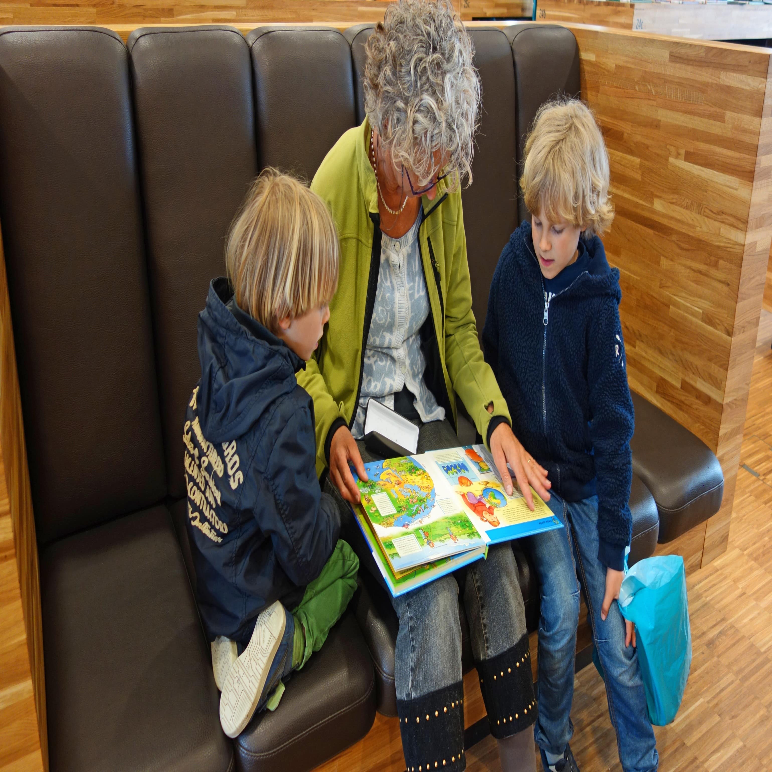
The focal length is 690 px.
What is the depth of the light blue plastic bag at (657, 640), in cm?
126.6
